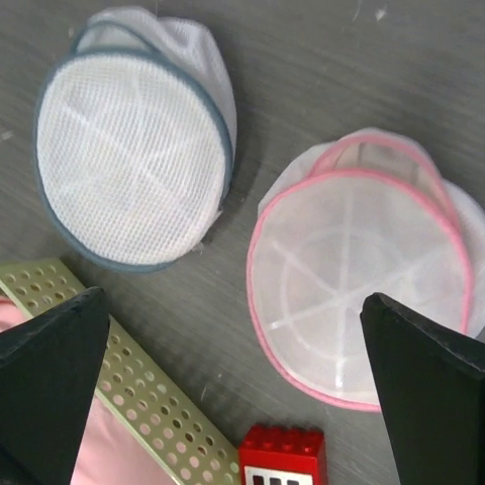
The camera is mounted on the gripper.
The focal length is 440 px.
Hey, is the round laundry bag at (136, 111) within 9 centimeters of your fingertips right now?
No.
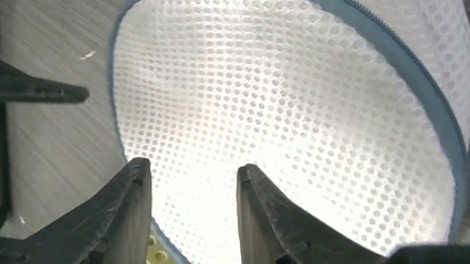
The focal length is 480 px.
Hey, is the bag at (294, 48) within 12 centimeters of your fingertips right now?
Yes.
